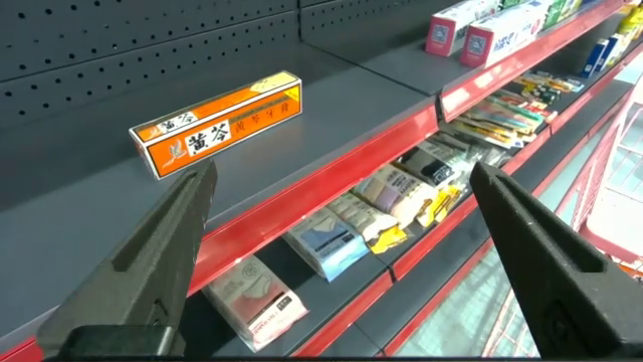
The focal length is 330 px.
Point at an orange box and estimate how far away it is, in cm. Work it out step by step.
Location: (217, 123)
Endpoints: (142, 155), (302, 86)
Apparent size = sqrt((302 - 142)^2 + (155 - 86)^2) = 174 px
Real size: about 18.8 cm
Distance from the camera = focal length * real size / apparent size = 330 * 18.8 / 174 = 35.7 cm
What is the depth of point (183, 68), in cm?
51.4
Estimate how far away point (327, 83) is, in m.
0.48
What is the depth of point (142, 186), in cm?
32.7
